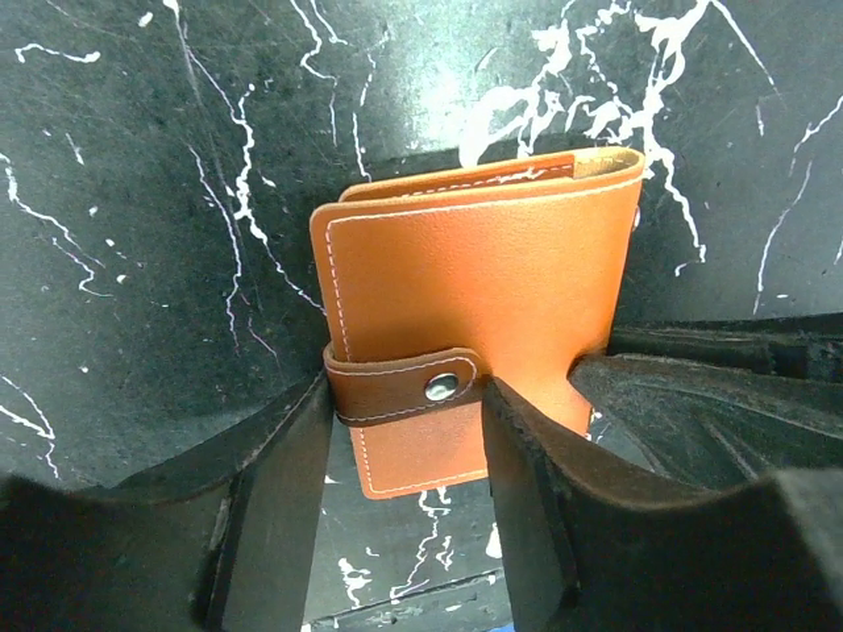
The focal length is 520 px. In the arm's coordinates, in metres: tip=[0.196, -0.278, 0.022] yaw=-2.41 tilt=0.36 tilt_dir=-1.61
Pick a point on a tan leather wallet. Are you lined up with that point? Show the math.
Tan leather wallet: pixel (464, 275)
Going straight down, the gripper lands at: (405, 385)
Error right in the picture ≈ 0.013 m
Error up in the picture ≈ 0.040 m
Picture right, in the arm's axes = (cos(yaw), sin(yaw)) = (cos(-2.41), sin(-2.41)) = (-0.744, -0.668)
Picture up, in the arm's axes = (-sin(yaw), cos(yaw)) = (0.668, -0.744)
Move = error right × picture right + error up × picture up = 0.013 × (-0.744, -0.668) + 0.040 × (0.668, -0.744) = (0.017, -0.038) m
Goal = tip + move = (0.196, -0.278) + (0.017, -0.038) = (0.213, -0.316) m
Length of the move = √(0.017² + (-0.038)²) = 0.042 m
Lined up (within 0.02 m)? 0.042 ≥ 0.02, so no
